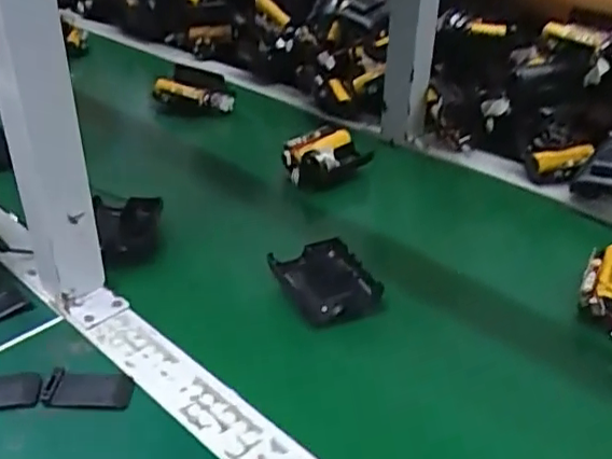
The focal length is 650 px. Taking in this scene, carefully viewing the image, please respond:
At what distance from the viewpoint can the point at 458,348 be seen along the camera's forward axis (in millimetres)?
542

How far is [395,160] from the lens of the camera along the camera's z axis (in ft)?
2.34

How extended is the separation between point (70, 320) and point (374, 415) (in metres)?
0.28

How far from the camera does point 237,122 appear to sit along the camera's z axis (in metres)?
0.88

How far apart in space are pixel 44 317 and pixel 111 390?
4.02 inches

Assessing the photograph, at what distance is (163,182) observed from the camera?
0.88 metres

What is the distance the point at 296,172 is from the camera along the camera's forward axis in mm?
675

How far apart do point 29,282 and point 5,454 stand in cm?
17.0

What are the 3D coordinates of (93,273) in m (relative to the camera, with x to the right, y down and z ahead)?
(-0.174, 0.036, 0.528)

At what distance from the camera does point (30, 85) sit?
419mm

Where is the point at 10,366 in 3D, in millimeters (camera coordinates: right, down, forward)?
(-204, 95, 444)

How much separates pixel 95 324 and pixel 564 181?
0.48m

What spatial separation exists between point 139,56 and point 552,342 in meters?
0.88

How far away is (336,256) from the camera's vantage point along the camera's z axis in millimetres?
559

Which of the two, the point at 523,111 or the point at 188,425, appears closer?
the point at 188,425

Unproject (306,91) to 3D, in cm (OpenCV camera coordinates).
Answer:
(0.0, -18.0, 85.0)

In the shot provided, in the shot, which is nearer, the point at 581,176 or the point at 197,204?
the point at 581,176

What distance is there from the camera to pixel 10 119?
1.464 ft

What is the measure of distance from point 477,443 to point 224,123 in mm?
520

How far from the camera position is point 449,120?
76.1 centimetres

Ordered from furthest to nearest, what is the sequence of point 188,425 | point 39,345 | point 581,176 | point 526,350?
1. point 581,176
2. point 526,350
3. point 39,345
4. point 188,425

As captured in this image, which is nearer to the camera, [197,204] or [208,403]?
[208,403]

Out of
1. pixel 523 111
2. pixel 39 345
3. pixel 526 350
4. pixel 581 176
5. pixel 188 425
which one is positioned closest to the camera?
pixel 188 425
